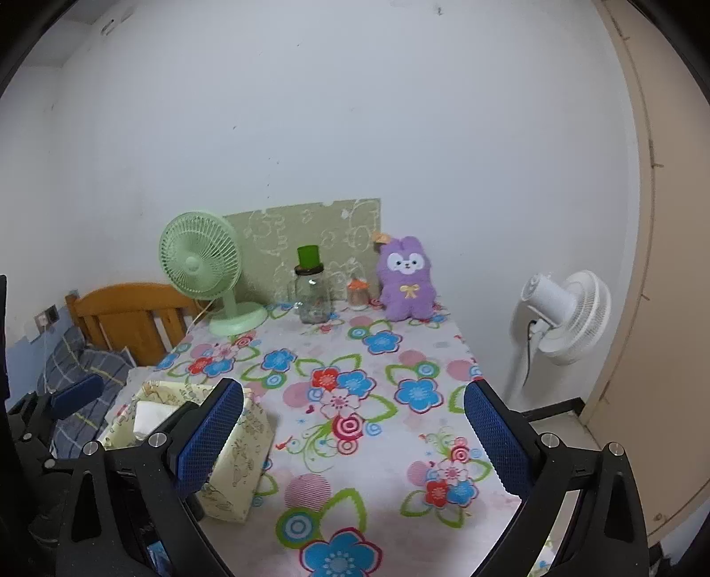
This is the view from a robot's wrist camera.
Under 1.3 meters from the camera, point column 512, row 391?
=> Yep
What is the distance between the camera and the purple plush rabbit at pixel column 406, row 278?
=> Roughly 0.640 meters
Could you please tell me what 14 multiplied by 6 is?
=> 14 multiplied by 6 is 84.
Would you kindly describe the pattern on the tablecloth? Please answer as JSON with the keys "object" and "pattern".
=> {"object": "tablecloth", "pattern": "floral"}
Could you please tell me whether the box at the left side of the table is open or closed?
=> The box is open at the top.
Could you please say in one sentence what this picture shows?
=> A robot gripper faces a table with a flowery cover holding a green fan, a glass jar with a green lid, a purple plush toy and a box, with a white fan off to the right.
